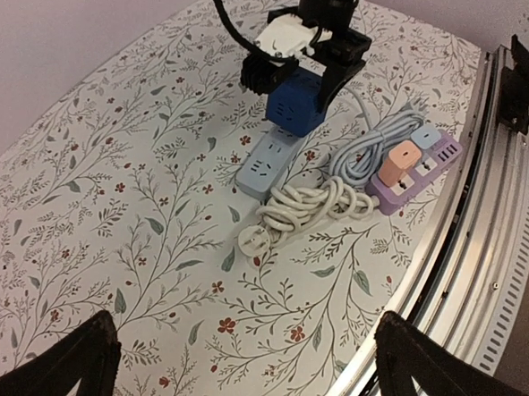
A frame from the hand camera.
How far is it, along the gripper's heading, from the fingertips to the white plug seen at <254, 240>? In m, please. Just the number. -> 0.195
what is distance of the purple power strip seen at <438, 159> to the camera
In m, please. Just the number. -> 0.352
Tell me if the purple power strip seen at <438, 159> is further right than the fingers. Reply YES or NO. -> YES
Does the extended centerline of the gripper come within 0.046 meters of the white plug seen at <254, 240>? Reply YES or NO. -> NO
